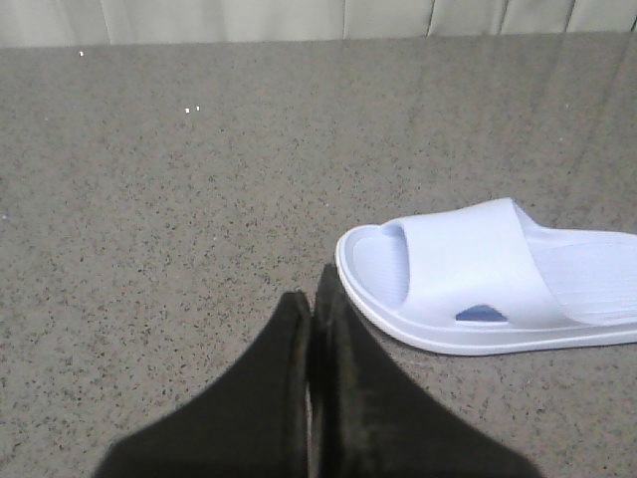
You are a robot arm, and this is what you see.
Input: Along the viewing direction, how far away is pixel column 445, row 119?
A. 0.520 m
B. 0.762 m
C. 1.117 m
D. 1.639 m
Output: A. 0.520 m
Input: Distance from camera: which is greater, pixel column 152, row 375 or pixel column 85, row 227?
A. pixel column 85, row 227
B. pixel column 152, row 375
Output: A. pixel column 85, row 227
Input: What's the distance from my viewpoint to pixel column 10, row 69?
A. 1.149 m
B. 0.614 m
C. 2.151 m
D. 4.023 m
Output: B. 0.614 m
